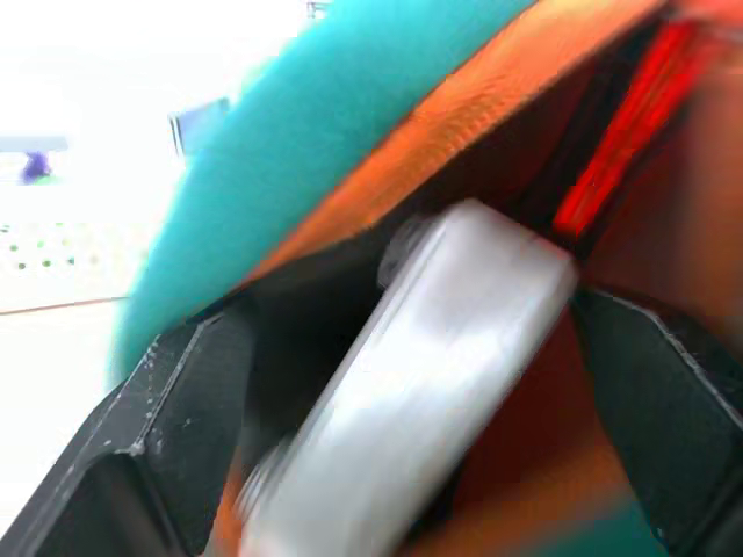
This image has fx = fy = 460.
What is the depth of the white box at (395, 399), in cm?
8.8
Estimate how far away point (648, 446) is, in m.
0.073
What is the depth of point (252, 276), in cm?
7.8
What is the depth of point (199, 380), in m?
0.071
